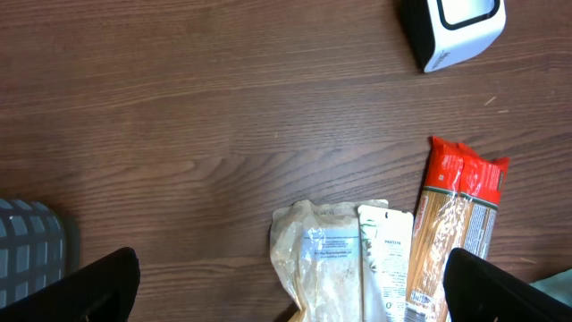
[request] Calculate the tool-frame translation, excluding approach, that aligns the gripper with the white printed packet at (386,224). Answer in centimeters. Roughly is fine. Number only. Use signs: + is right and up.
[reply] [12, -14]
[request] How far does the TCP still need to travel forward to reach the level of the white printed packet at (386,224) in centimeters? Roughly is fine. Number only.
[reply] 20
